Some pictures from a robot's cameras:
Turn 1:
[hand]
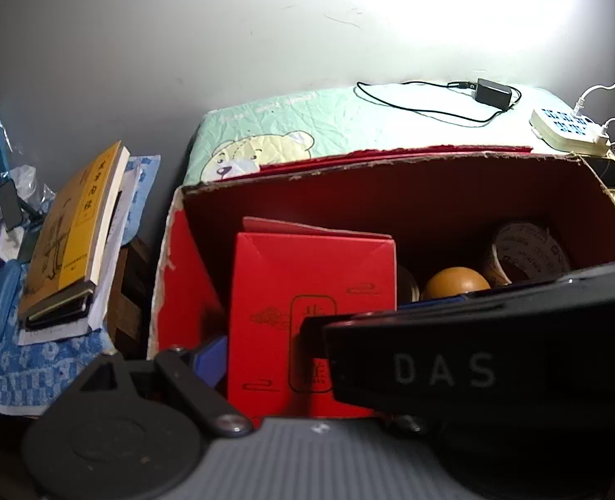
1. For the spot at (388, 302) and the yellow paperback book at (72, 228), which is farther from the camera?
The yellow paperback book at (72, 228).
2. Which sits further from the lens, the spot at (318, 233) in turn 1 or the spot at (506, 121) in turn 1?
The spot at (506, 121) in turn 1.
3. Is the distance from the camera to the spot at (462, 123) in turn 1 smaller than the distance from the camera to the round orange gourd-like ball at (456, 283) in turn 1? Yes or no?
No.
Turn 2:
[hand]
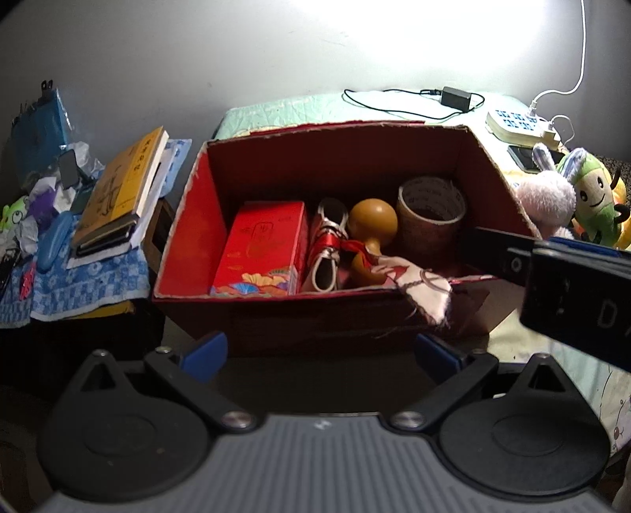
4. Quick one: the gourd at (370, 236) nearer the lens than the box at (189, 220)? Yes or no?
No.
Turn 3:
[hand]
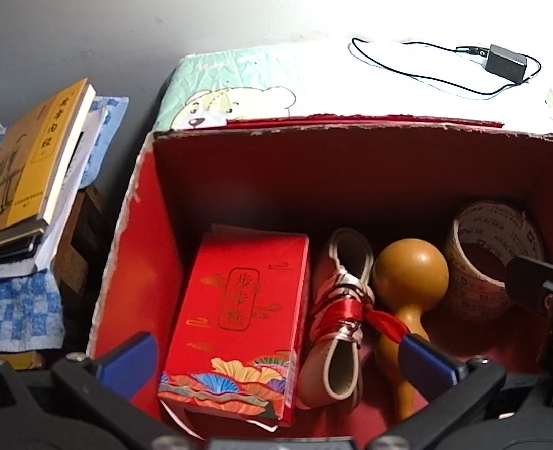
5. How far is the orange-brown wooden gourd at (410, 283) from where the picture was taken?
23.9 centimeters.
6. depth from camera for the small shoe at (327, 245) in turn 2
29.2 centimeters.
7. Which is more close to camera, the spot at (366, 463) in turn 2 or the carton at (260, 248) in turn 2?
The spot at (366, 463) in turn 2.
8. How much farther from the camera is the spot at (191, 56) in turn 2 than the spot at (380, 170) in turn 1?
29.8 centimeters.
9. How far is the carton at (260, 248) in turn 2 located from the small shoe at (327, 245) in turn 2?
6.8 centimeters.
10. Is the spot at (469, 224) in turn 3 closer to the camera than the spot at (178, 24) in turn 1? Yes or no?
Yes.
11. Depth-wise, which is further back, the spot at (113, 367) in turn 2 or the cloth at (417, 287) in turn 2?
The cloth at (417, 287) in turn 2.
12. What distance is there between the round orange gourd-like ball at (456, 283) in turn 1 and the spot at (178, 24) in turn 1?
51.0 centimeters.
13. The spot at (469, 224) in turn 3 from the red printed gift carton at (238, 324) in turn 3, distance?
20.4 centimeters.
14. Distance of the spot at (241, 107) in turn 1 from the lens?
48.6 centimeters.
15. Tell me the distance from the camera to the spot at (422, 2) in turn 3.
48.1 centimeters.
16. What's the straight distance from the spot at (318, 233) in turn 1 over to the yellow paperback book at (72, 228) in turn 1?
35.0 centimeters.
